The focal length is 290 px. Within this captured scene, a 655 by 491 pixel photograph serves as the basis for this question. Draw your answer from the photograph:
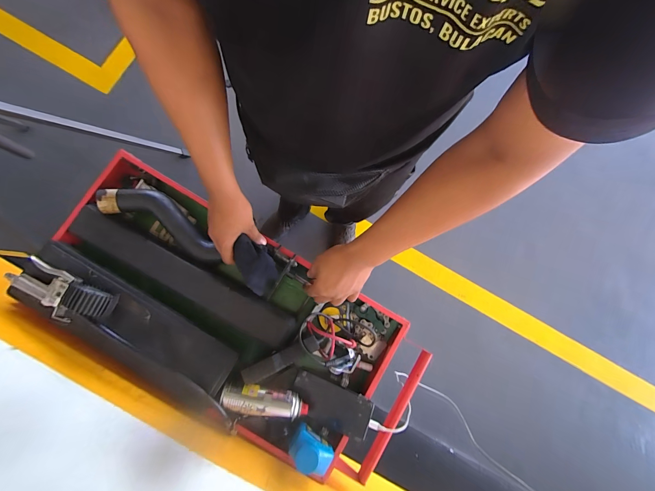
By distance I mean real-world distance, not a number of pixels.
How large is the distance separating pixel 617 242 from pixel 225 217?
1.823m

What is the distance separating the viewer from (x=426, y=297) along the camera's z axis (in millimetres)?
1503

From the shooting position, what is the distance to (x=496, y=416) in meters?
1.301

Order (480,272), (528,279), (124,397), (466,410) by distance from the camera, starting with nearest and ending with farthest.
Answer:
(124,397) < (466,410) < (528,279) < (480,272)

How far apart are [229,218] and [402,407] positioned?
0.497 m

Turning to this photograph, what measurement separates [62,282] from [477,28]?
0.674 m

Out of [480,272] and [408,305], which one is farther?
[480,272]

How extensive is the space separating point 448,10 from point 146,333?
2.017ft

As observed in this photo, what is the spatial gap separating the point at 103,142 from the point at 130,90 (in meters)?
0.557

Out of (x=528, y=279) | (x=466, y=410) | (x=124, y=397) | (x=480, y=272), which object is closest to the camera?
(x=124, y=397)

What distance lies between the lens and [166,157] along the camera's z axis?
4.832 feet

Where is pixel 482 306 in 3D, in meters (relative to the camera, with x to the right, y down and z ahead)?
(0.797, 0.312, 1.491)

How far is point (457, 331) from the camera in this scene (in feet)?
4.621

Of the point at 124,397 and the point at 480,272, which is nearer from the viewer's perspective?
the point at 124,397

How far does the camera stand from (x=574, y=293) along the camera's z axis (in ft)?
4.764

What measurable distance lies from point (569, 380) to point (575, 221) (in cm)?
77.9

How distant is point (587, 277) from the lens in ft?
4.743

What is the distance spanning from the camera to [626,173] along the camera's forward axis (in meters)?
1.470

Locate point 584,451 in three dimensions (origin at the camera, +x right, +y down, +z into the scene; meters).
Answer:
(1.159, 0.930, 1.314)

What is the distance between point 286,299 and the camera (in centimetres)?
65.6

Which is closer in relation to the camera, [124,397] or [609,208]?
[124,397]

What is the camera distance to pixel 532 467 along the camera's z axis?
1274 mm

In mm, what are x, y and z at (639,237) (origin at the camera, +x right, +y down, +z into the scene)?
(1485, -40, 1384)
